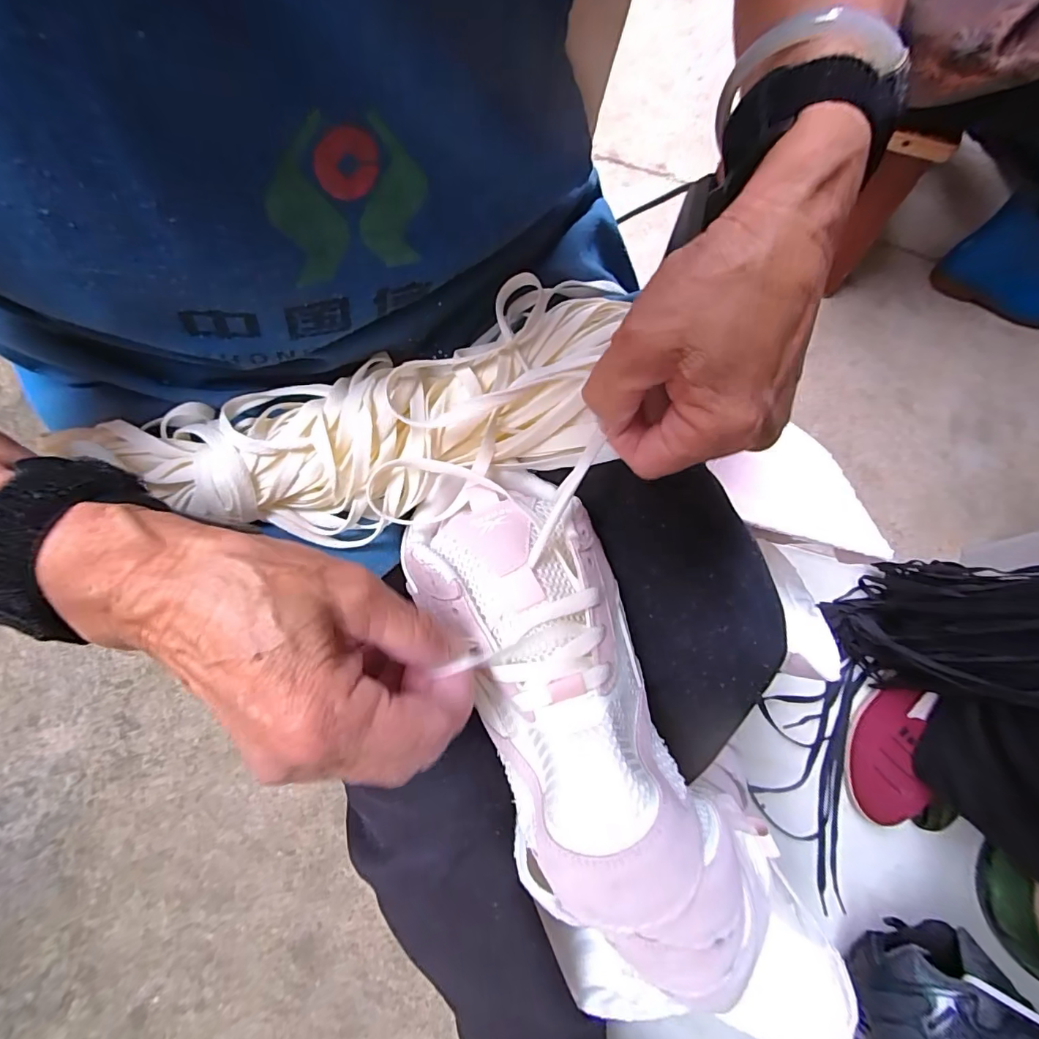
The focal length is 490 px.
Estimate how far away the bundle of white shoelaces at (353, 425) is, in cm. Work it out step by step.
Edges: (122, 470), (626, 295)
Physical size ≈ 29.3 cm
Size in the image = √((626 − 122)² + (470 − 295)²) = 534 px
Depth = focal length × physical size ÷ size in the image = 490 × 29.3 ÷ 534 = 26.9 cm
